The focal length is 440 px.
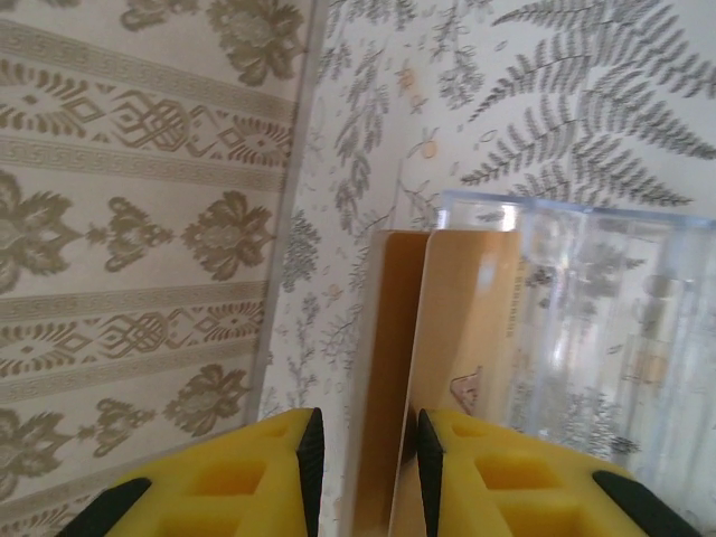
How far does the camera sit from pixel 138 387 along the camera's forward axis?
0.313 metres

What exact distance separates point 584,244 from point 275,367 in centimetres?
23.5

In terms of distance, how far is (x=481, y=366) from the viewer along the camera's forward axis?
113 millimetres

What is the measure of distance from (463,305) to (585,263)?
0.327ft

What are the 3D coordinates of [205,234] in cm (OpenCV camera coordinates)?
(-11.1, -2.5, 30.9)

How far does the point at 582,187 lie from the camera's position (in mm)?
176

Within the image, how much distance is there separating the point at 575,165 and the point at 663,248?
4.7cm

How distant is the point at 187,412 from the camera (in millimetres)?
351

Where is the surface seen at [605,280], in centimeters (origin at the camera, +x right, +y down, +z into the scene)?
(9.7, 0.4, 17.2)

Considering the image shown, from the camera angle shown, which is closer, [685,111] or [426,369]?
[426,369]

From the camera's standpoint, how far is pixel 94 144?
24.4 cm

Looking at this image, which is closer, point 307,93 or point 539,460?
point 539,460

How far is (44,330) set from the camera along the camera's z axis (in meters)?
0.257

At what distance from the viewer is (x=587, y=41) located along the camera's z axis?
172 millimetres

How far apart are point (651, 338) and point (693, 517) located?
0.211ft

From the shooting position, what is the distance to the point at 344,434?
0.281 meters

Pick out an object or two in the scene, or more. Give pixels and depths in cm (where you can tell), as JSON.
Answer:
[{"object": "tan card", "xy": [459, 336], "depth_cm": 10.4}, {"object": "patterned back wall", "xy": [123, 224], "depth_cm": 26.9}, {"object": "clear tray", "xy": [593, 313]}]

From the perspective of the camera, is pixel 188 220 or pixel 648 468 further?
pixel 188 220
